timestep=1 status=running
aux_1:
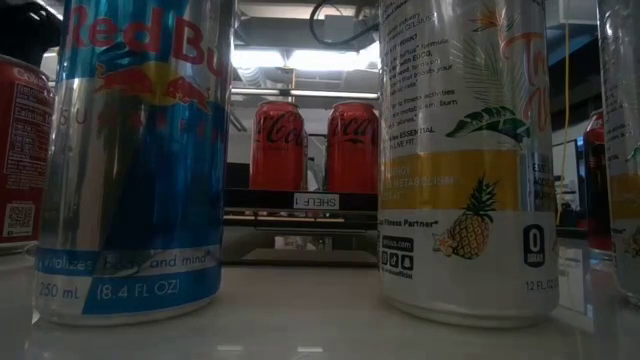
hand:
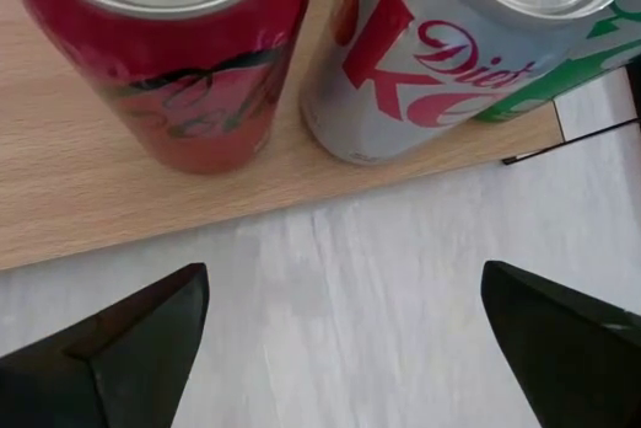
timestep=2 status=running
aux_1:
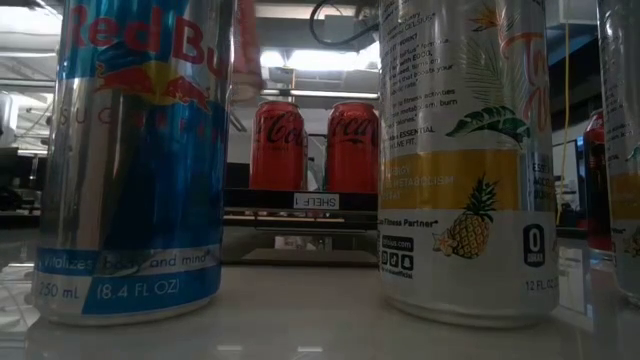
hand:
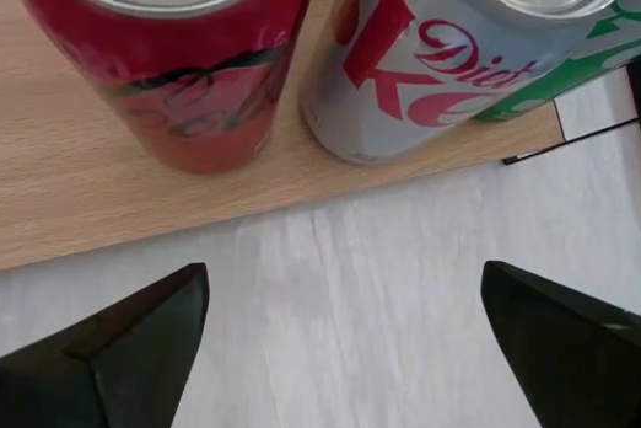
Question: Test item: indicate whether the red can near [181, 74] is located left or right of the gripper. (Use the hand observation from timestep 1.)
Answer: left

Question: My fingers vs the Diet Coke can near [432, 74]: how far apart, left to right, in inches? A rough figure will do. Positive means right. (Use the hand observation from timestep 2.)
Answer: +1

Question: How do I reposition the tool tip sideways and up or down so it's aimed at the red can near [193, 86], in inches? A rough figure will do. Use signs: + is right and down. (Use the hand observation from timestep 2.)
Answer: (-1, -2)

